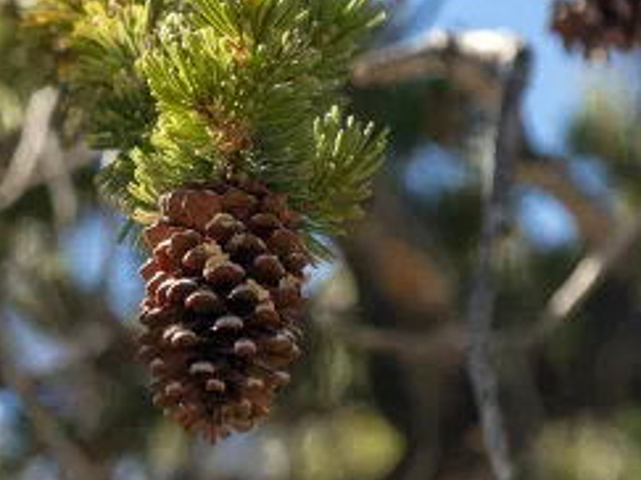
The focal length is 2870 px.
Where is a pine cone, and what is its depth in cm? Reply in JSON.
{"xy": [222, 304], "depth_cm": 91.2}
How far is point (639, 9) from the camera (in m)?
1.117
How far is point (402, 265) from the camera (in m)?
1.524
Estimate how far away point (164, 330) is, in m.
0.921
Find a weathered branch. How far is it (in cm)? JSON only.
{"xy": [505, 454], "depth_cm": 107.0}
